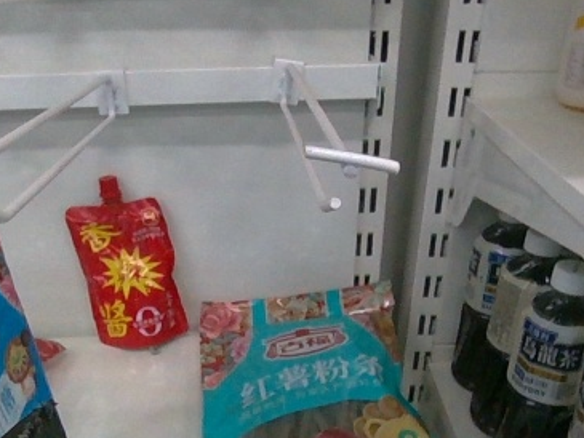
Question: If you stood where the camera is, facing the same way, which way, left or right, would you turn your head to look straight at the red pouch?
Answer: left

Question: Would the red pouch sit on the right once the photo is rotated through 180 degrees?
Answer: yes

